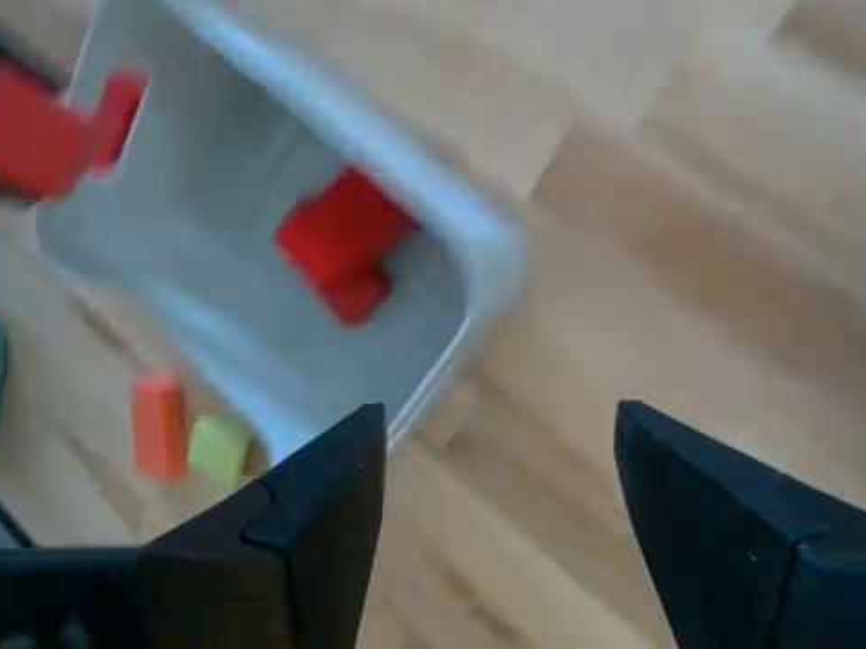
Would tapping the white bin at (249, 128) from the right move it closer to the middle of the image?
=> no
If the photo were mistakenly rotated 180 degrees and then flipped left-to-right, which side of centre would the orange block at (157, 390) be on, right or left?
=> left
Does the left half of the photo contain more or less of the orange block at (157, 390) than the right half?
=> more
